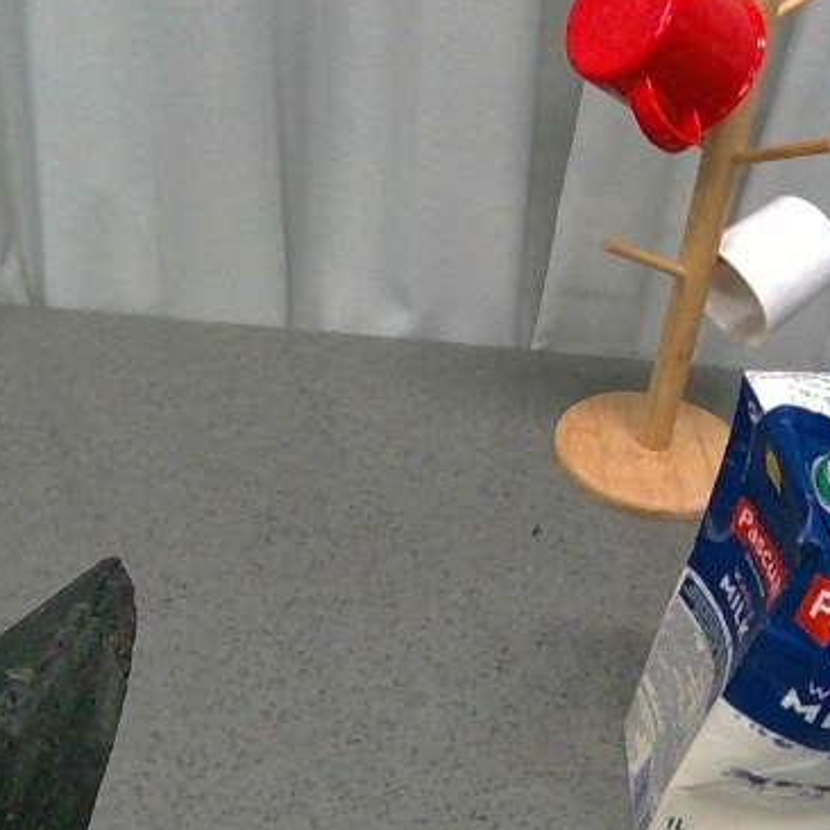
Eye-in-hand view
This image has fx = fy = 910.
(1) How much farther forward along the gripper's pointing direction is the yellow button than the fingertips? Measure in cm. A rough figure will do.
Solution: not in view
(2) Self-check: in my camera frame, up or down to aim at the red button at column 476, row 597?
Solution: red button not visible
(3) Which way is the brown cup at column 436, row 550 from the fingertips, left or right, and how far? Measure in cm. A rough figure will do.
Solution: not in frame
(4) what's the side-to-side gap from the fingers to the milk at column 794, row 629
Measure in cm. A rough figure will do.
Solution: 10 centimetres to the right
